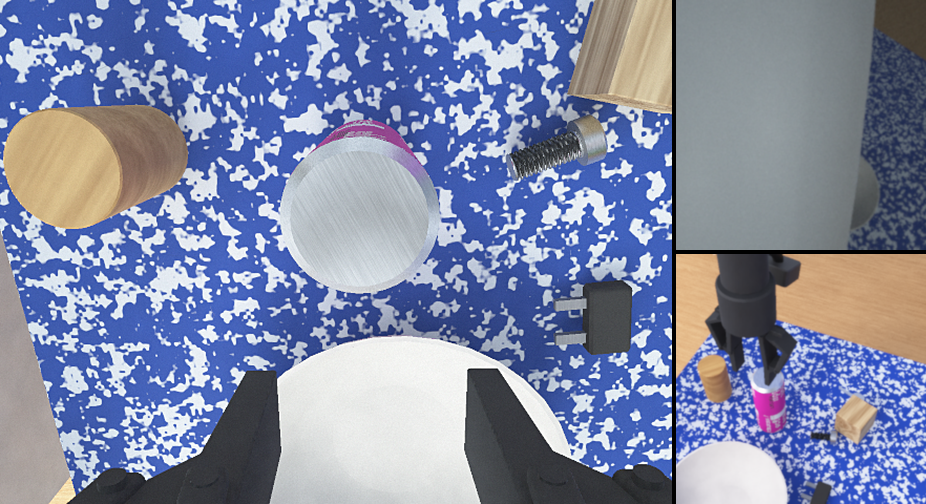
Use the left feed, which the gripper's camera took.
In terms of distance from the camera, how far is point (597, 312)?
0.301 metres

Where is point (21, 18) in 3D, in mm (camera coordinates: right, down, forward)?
(-168, -125, 290)

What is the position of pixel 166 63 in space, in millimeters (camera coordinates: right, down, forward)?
(-92, -102, 292)

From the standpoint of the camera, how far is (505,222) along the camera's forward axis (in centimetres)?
30.4

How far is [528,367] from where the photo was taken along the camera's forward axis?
0.328m

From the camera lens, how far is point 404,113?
29.1 cm

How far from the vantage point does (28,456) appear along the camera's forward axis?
29.83 inches

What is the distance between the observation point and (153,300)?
1.089 feet

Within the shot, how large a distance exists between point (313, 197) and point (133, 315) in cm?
21.1

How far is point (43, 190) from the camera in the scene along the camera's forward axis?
228 mm

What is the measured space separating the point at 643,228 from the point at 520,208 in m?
0.072

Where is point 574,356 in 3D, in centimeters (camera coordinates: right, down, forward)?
(14.8, 6.4, 32.5)

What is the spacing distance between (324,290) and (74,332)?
6.38 inches

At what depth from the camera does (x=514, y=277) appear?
313 mm

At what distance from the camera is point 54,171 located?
226 mm
